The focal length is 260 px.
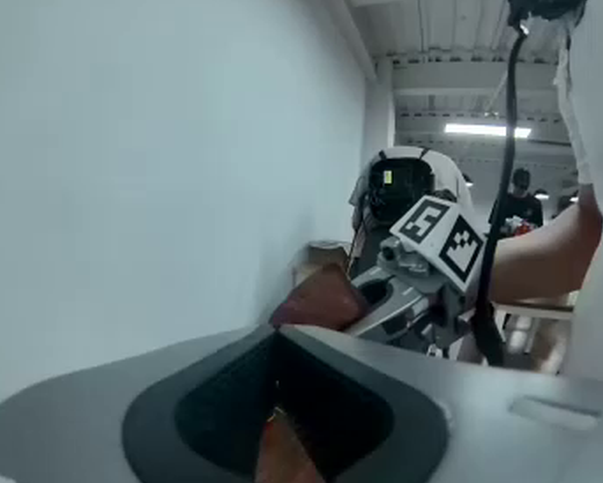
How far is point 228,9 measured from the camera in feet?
2.297

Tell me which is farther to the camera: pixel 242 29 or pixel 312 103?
pixel 312 103

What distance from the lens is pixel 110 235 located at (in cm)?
54.3

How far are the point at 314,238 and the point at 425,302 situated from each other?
1.479 meters

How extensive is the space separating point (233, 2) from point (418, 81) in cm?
289.2

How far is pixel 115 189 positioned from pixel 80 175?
0.302ft

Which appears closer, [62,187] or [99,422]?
[99,422]

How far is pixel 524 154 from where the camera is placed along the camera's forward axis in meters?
3.532

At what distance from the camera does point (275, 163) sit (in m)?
1.160

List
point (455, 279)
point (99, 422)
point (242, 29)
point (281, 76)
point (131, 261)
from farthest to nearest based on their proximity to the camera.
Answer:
point (281, 76) > point (242, 29) > point (131, 261) > point (455, 279) > point (99, 422)

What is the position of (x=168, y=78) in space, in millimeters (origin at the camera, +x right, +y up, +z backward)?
(-360, 433, -585)

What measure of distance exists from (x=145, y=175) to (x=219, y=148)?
0.293m

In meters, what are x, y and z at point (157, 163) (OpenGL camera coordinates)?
(-0.379, 0.200, -0.624)

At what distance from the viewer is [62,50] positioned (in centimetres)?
33.3

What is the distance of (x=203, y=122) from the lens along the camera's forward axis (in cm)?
73.7

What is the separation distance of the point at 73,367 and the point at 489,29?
3.545m

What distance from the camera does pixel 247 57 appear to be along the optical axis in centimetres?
85.2

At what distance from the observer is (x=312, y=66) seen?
4.459ft

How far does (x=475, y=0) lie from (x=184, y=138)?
106.17 inches

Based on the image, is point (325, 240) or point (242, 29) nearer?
point (242, 29)

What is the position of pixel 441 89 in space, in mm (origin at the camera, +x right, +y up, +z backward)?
(1724, 1790, -2692)

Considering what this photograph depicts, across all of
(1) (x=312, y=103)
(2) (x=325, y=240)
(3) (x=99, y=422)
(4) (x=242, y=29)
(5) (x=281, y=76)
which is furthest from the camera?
(2) (x=325, y=240)

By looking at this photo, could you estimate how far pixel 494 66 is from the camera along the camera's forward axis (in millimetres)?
2309
